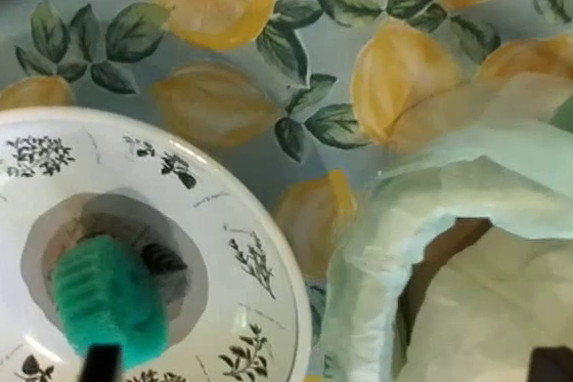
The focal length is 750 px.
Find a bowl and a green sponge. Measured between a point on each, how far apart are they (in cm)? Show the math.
Bowl: pixel (42, 178), depth ≈ 56.0 cm
Green sponge: pixel (105, 293), depth ≈ 52.2 cm
Offset in the image plane ≈ 10.0 cm
Depth offset = 56.0 - 52.2 = 3.8 cm
Distance = sqrt(offset in the image plane^2 + depth offset^2) = sqrt(10.0^2 + 3.8^2) = 10.7 cm
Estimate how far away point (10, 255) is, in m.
0.605
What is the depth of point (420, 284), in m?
0.472
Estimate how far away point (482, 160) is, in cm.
29.2
